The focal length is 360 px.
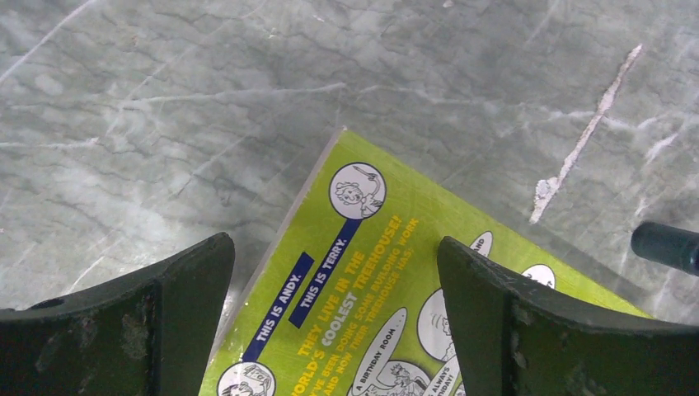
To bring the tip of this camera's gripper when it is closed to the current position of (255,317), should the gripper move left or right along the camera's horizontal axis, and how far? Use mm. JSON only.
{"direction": "left", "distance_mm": 31}

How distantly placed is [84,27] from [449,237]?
0.167 meters

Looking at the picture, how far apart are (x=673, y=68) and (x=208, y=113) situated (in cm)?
23.3

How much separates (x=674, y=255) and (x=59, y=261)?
28.7 centimetres

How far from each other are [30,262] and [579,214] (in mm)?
262

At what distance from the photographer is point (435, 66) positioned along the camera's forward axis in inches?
6.44

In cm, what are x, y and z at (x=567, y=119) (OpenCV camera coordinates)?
(11.1, -4.1, 17.8)

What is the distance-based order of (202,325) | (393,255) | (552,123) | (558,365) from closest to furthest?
(558,365) → (202,325) → (393,255) → (552,123)

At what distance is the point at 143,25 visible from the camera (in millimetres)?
143

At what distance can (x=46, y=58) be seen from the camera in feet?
0.458

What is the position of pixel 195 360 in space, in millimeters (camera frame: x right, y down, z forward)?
(-49, 51, 113)

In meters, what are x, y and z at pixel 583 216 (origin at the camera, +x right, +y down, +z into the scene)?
(0.125, 0.009, 0.188)

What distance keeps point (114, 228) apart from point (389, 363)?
0.438ft

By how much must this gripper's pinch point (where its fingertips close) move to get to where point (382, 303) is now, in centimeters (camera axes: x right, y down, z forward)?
(2.1, 2.6, 0.2)

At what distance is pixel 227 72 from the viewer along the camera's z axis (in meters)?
0.151

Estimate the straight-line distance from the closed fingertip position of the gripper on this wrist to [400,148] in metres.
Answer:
0.055

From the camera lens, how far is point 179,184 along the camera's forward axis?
0.507ft

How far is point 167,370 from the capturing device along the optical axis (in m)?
0.096

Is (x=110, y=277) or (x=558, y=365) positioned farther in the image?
(x=110, y=277)

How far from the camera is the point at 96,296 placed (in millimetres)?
81

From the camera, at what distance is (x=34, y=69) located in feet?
0.458

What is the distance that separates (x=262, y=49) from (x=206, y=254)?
0.291 ft

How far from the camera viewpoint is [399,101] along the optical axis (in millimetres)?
164

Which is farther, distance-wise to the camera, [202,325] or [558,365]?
[202,325]

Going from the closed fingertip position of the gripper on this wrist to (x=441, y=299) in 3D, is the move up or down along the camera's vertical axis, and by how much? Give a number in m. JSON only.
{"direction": "down", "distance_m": 0.026}

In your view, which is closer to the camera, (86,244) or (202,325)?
(202,325)

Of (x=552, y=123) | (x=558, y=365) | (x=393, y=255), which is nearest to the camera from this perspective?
(x=558, y=365)
